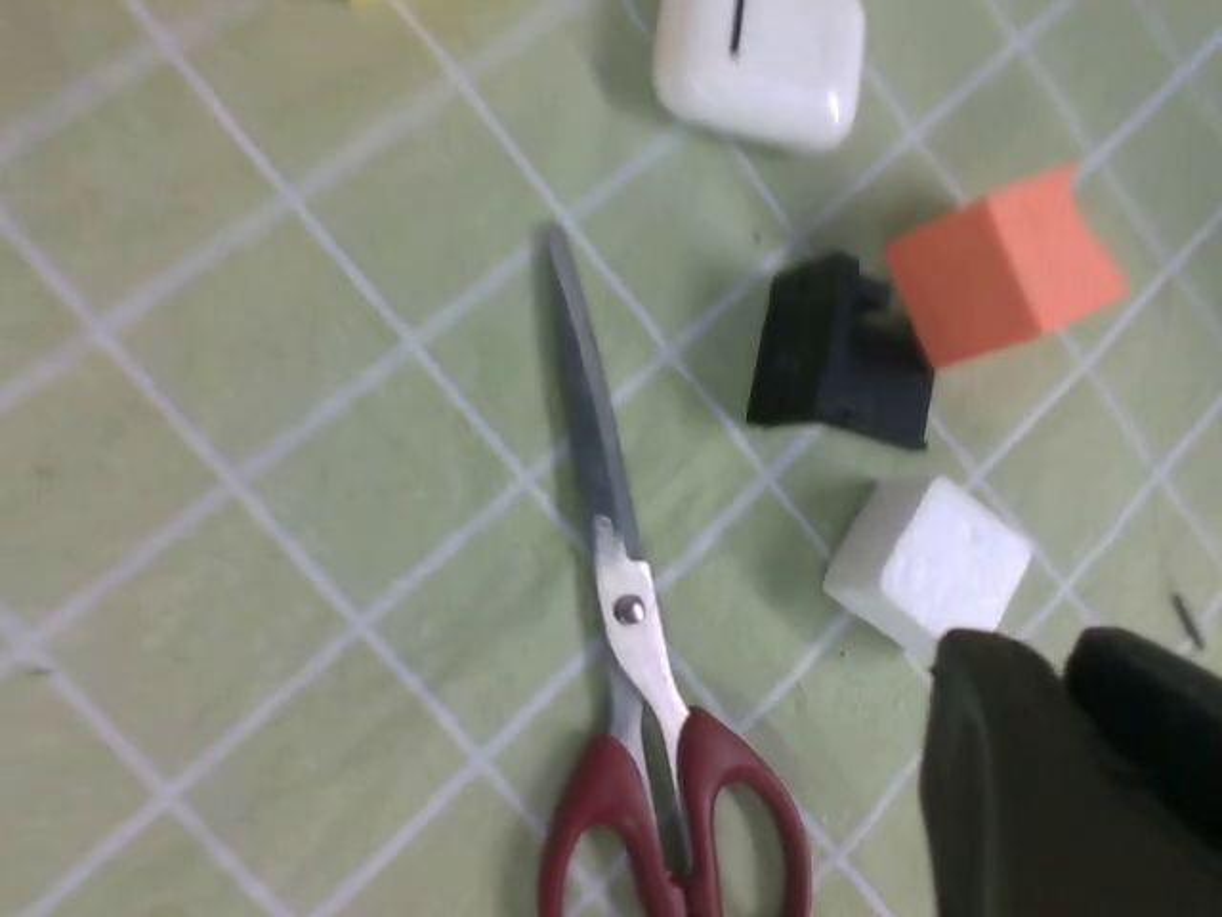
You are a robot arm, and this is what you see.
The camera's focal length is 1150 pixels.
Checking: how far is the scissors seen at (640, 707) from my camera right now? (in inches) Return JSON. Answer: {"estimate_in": 10.1}
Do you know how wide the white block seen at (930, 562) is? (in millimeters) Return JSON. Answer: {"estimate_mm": 40}
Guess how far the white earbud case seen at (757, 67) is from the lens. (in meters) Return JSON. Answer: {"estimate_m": 0.266}
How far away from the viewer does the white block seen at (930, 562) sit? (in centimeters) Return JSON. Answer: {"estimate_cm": 26.1}
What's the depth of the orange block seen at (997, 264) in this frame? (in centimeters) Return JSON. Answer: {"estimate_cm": 24.5}
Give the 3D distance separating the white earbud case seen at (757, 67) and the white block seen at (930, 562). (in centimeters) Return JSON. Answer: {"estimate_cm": 12.0}
